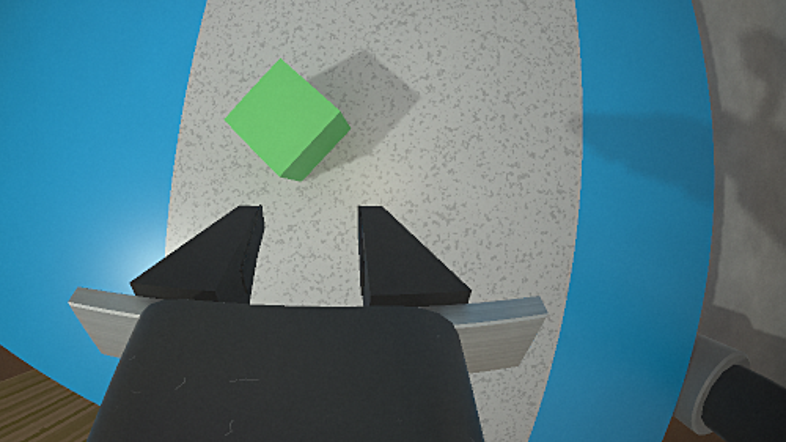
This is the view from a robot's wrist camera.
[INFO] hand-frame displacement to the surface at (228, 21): left 87 mm, then up 34 mm, then forward 227 mm
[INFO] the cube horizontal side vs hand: left
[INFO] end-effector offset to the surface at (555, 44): right 177 mm, then up 30 mm, then forward 177 mm
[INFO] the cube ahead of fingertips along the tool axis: 117 mm
